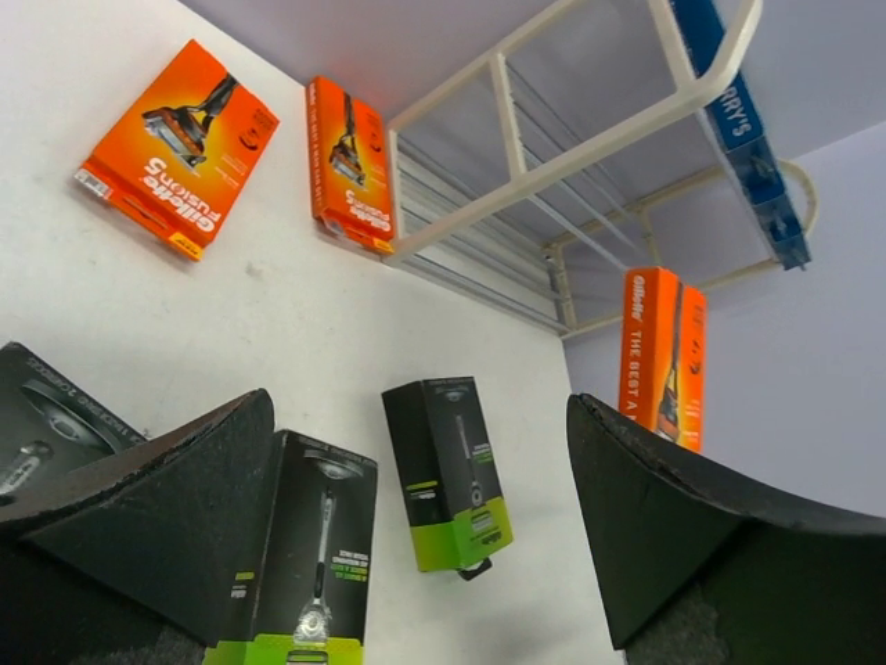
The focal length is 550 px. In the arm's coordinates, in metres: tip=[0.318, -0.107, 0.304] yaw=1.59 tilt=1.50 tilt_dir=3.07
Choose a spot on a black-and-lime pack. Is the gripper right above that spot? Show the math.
Black-and-lime pack: at (457, 509)
Going straight down, the gripper lands at: (38, 538)
Error right in the image ~ 0.314 m
Error up in the image ~ 0.076 m
Image right, in the arm's axes = (cos(yaw), sin(yaw)) = (cos(1.59), sin(1.59)) = (-0.019, 1.000)
Image up, in the arm's axes = (-sin(yaw), cos(yaw)) = (-1.000, -0.019)
Move = error right * image right + error up * image up = 0.314 * (-0.019, 1.000) + 0.076 * (-1.000, -0.019) = (-0.082, 0.313) m
Goal = tip + move = (0.318, -0.107) + (-0.082, 0.313) = (0.236, 0.206) m
Distance to move = sqrt((-0.082)**2 + 0.313**2) = 0.324 m
Lined up (within 0.02 m)? 0.324 >= 0.02, so no
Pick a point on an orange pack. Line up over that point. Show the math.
Orange pack: at (173, 165)
Going straight down, the gripper lands at: (38, 538)
Error right in the image ~ -0.017 m, after correcting for the viewing angle (in raw pixels, the point is right of the landing spot)
Error up in the image ~ 0.272 m
Image right, in the arm's axes = (cos(yaw), sin(yaw)) = (cos(1.59), sin(1.59)) = (-0.019, 1.000)
Image up, in the arm's axes = (-sin(yaw), cos(yaw)) = (-1.000, -0.019)
Move = error right * image right + error up * image up = -0.017 * (-0.019, 1.000) + 0.272 * (-1.000, -0.019) = (-0.272, -0.022) m
Goal = tip + move = (0.318, -0.107) + (-0.272, -0.022) = (0.046, -0.129) m
Distance to move = sqrt((-0.272)**2 + (-0.022)**2) = 0.273 m
Already lined up (within 0.02 m)? 0.273 >= 0.02, so no
